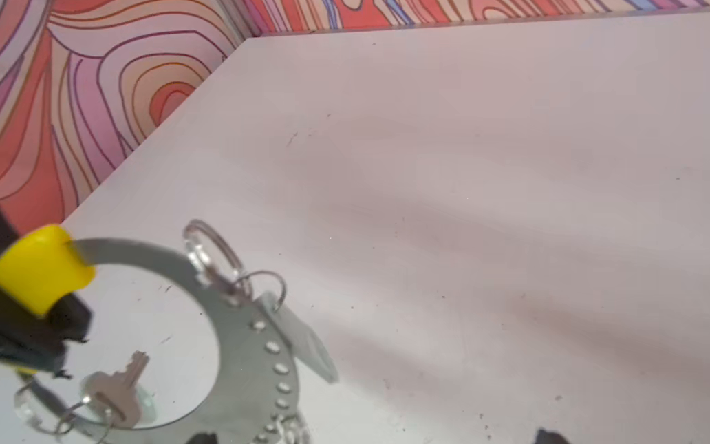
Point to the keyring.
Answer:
(262, 356)

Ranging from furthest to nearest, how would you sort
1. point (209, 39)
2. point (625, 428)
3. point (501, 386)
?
point (209, 39), point (501, 386), point (625, 428)

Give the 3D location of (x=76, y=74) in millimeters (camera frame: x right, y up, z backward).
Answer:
(-408, 205, -678)

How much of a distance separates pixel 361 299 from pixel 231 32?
64.8cm

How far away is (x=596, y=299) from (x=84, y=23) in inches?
29.21

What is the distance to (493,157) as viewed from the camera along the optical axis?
38.8cm

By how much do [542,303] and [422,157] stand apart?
178 millimetres

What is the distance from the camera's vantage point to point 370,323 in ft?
1.109

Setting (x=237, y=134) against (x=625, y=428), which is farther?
(x=237, y=134)

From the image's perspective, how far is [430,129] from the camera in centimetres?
44.8

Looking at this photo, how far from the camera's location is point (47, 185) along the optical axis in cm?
68.1

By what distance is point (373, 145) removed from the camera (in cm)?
47.0

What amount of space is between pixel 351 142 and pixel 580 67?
23.1 cm

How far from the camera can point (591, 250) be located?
0.984 ft

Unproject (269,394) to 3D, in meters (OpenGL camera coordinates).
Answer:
(-0.024, -0.046, -0.136)

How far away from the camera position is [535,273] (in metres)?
0.307

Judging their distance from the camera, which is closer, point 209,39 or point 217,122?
point 217,122

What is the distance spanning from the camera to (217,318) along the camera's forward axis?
11.8cm
